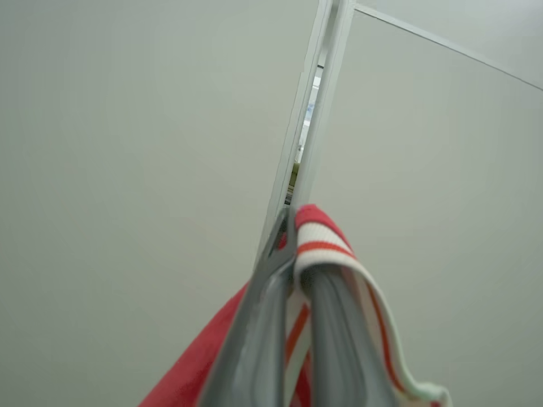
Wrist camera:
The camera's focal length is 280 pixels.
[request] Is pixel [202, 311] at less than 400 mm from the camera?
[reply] No
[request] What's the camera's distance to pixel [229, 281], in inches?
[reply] 21.6 in
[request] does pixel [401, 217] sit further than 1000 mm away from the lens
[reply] No
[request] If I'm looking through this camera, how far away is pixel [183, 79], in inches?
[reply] 21.1 in
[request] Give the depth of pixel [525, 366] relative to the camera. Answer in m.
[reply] 0.672 m
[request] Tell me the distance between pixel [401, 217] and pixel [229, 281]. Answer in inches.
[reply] 15.7 in
